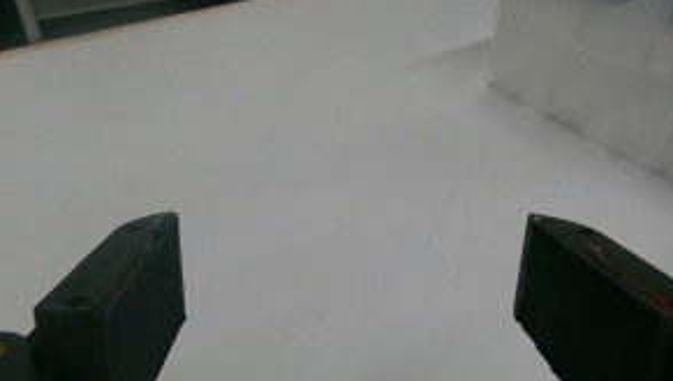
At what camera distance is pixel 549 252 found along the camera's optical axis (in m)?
0.09

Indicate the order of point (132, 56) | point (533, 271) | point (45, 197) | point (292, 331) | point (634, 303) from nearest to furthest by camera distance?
point (634, 303) < point (533, 271) < point (292, 331) < point (45, 197) < point (132, 56)

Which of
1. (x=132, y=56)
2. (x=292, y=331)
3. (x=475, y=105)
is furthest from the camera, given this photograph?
(x=132, y=56)

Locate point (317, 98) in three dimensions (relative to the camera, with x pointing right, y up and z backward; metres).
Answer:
(-0.013, 0.064, -0.352)

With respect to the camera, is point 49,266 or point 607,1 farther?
point 607,1

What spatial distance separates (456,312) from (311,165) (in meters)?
0.12

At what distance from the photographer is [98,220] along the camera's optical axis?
245mm

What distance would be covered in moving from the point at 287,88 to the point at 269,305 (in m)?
0.19

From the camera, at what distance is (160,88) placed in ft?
1.15

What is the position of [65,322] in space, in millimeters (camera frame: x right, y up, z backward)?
(-35, -17, -62)

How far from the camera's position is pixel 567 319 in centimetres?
9.0

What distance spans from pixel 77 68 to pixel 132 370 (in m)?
0.36

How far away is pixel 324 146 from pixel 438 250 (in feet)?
0.33

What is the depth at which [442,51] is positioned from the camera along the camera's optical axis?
421 mm

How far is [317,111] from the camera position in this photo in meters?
0.34

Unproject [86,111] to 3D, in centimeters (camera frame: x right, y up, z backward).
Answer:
(-16.4, 5.1, -32.1)

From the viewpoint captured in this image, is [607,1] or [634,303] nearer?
[634,303]

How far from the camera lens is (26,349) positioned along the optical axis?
6.0 centimetres

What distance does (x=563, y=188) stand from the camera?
0.29 meters

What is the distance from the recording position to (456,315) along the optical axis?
0.712 feet

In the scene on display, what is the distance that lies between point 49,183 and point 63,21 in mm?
1488

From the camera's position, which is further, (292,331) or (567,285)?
(292,331)

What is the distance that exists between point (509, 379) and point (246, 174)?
0.551 ft
